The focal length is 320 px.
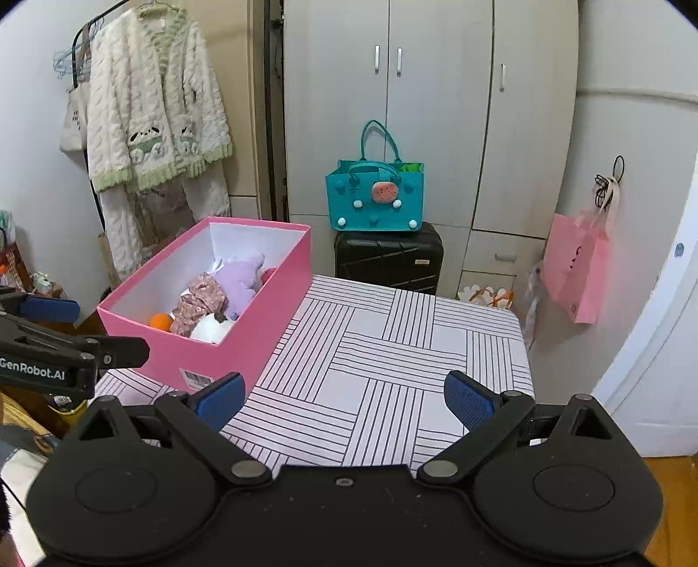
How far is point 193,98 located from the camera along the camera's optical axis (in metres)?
0.905

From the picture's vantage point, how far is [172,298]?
19.21 inches

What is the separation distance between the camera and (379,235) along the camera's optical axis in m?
1.025

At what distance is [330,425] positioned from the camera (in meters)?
0.346

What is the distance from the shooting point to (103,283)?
133.7 cm

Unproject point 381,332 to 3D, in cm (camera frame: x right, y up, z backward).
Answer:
(5.6, -4.4, -47.5)

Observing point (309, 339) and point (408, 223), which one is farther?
point (408, 223)

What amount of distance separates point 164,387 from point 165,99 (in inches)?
37.69

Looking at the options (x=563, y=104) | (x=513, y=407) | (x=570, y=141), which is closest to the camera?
(x=513, y=407)

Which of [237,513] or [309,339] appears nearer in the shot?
[237,513]

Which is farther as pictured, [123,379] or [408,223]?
[408,223]

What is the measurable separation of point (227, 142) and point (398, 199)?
0.668 meters

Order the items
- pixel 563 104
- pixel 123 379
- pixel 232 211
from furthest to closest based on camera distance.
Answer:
pixel 232 211 > pixel 563 104 > pixel 123 379

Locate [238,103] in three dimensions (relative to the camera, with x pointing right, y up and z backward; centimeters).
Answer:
(-40.7, 77.9, -105.3)

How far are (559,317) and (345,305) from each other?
89.1cm

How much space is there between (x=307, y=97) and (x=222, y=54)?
0.439 metres

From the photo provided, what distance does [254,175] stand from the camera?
1.238 m

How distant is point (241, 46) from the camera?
904 mm

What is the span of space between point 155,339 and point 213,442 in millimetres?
303

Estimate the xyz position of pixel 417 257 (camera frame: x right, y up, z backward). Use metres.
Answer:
(0.237, 0.142, -1.008)

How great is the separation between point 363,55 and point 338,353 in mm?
962

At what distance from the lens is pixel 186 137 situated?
0.934 meters

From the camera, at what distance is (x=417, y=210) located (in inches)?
38.31
